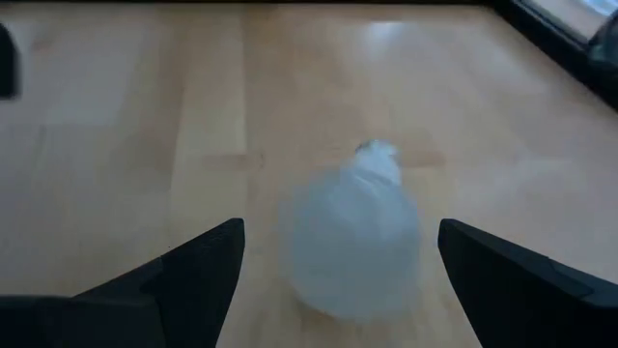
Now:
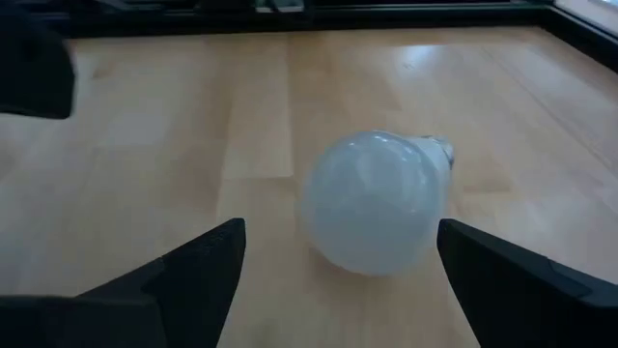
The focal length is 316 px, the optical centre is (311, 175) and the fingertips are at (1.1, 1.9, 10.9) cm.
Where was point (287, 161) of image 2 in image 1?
[241, 138]
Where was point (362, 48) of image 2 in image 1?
[318, 24]
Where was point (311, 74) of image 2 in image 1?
[266, 50]
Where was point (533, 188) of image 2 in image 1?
[464, 163]
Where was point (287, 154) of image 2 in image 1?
[241, 131]
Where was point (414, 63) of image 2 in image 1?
[368, 41]
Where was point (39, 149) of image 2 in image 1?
out of view
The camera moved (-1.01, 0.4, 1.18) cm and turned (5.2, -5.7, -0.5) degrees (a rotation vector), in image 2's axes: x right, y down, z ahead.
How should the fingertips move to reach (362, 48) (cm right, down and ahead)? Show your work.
In image 1: (318, 24)
Lens distortion: small
Corrected for the turn = (318, 24) rotated by (-5.2, 5.7, 0.5) degrees = (350, 57)
Disparity in x = 350 - 362 = -12 px
Pixels from centre = 350 - 311 = 39 px
Depth = (focal length * move right - pixels from centre * move ahead) / disparity = (316 * (-1.01) - 39 * 1.18) / (-12) = (-319.16 - 46.02) / (-12) = -365.18 / (-12) = 30.4 cm
Right of the camera = (x - centre x) * depth / focal length = (362 - 311) * 30.4 / 316 = 4.9 cm
Down from the camera = (y - centre y) * depth / focal length = (48 - 175) * 30.4 / 316 = -12.2 cm
Offset = (right, down, depth) - fingertips = (4.9, -12.2, 30.4) - (1.1, 1.9, 10.9) = (3.8, -14.1, 19.5) cm
Between the fingers? no
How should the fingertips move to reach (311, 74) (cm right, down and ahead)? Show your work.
In image 1: (266, 50)
Lens distortion: small, but there's too little parallax to triangulate reliably
Depth: about 27.3 cm
Right of the camera = (x - centre x) * depth / focal length = (311 - 311) * 27.3 / 316 = 0.0 cm
Down from the camera = (y - centre y) * depth / focal length = (74 - 175) * 27.3 / 316 = -8.7 cm
Offset = (right, down, depth) - fingertips = (0.0, -8.7, 27.3) - (1.1, 1.9, 10.9) = (-1.1, -10.6, 16.4) cm
Between the fingers? no
